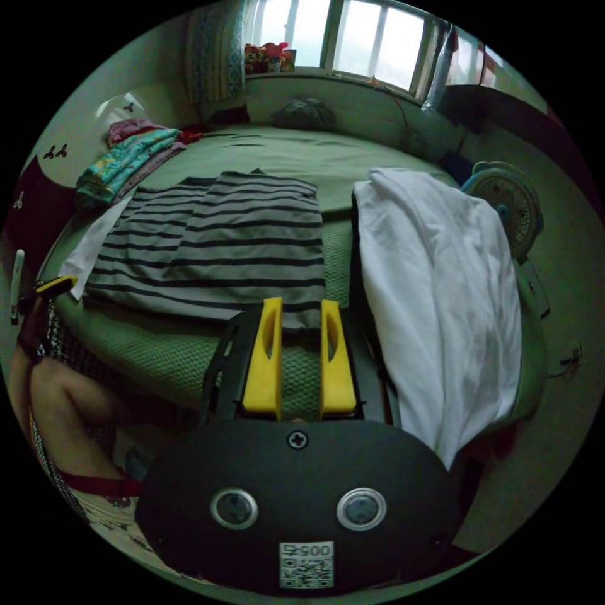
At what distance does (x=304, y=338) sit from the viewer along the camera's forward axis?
0.196 meters

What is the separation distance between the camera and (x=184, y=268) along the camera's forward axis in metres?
0.222

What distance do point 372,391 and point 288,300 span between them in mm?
161

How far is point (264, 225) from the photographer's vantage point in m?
0.247

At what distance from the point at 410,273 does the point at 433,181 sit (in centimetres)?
19.4

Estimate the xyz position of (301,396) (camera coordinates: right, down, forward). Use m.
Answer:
(-0.003, 0.091, 0.169)

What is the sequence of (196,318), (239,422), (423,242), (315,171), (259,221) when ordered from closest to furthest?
(239,422)
(423,242)
(196,318)
(259,221)
(315,171)

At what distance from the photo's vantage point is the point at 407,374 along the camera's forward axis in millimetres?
66

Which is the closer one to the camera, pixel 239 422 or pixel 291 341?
pixel 239 422

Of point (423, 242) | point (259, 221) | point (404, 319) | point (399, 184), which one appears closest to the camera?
point (404, 319)

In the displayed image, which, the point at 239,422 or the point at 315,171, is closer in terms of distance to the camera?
the point at 239,422

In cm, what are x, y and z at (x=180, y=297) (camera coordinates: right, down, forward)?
(-17.0, -1.5, 20.8)

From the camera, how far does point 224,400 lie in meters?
0.060

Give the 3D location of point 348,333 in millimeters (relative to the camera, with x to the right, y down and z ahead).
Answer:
(23, 13, 89)

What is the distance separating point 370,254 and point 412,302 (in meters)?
0.056

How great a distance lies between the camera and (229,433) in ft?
0.146

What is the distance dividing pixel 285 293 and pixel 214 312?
92 millimetres

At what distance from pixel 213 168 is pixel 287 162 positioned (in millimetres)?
222

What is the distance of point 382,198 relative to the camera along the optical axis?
0.151 metres

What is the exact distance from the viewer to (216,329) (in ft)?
0.640

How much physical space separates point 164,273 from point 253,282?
0.152 m

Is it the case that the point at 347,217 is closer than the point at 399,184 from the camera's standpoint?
No

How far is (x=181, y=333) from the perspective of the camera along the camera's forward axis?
7.45 inches
